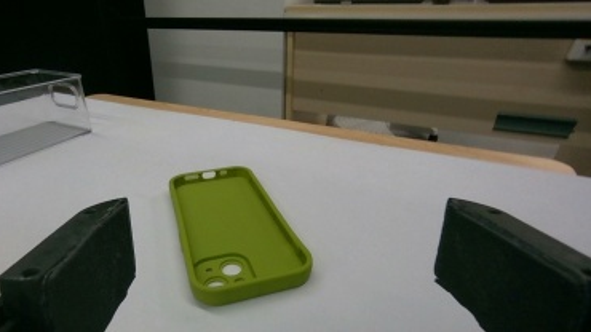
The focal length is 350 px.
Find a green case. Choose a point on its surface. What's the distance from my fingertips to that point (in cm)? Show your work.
Where the fingertips would meet: at (280, 211), depth ≈ 11.2 cm
Green case: at (235, 232), depth ≈ 25.9 cm
Ahead = object depth - fingertip depth = 25.9 - 11.2 = 14.7 cm
Right of the fingertips ≈ -2.2 cm
Down from the fingertips ≈ 2.4 cm
Straight-line distance = sqrt(ahead^2 + right^2 + down^2) = sqrt(14.7^2 + (-2.2)^2 + 2.4^2) = 15.1 cm
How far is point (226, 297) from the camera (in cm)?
19.8
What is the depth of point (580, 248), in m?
0.231
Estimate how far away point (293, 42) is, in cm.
145.8
